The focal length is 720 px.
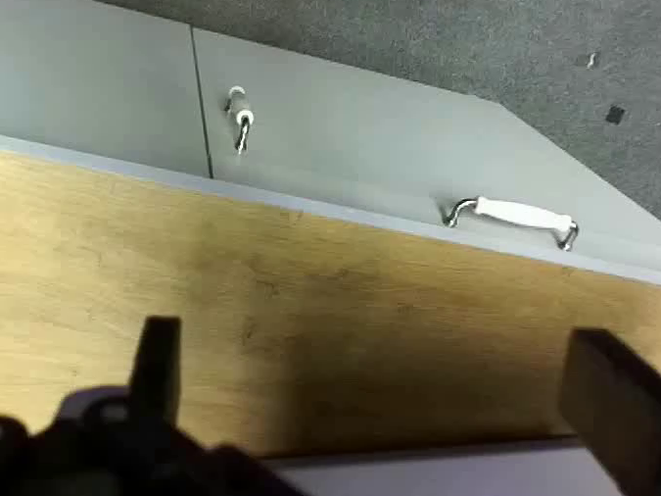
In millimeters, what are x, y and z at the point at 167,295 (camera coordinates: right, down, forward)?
(-138, 40, 595)

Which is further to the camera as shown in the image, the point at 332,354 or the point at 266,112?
the point at 266,112

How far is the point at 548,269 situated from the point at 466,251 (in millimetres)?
78

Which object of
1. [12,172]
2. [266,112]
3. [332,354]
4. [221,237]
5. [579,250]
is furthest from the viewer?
[266,112]

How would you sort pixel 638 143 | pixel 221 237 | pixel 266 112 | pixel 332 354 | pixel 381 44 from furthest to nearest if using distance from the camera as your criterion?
pixel 638 143, pixel 381 44, pixel 266 112, pixel 332 354, pixel 221 237

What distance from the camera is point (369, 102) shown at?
1.096 meters

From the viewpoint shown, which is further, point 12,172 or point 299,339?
point 299,339

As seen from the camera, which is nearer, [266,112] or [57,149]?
[57,149]

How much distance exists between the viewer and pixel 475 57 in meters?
1.447

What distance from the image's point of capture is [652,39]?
1.505 metres

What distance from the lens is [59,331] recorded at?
593 millimetres

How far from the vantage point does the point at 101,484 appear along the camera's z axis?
106 millimetres

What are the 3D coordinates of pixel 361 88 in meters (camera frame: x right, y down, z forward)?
(0.046, -0.253, 1.182)

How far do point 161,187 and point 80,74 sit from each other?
0.991ft

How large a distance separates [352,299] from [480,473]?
18.7cm

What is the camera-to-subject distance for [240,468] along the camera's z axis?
0.094 metres

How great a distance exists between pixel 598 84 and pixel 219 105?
0.949 metres

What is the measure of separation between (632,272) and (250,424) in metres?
0.372

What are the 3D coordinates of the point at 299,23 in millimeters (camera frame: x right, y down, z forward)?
(-61, -410, 1343)

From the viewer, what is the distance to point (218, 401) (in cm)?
66.0

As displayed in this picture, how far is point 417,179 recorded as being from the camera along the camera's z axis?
0.811m

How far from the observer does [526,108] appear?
1.516m

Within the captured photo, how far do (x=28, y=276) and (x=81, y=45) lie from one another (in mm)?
425
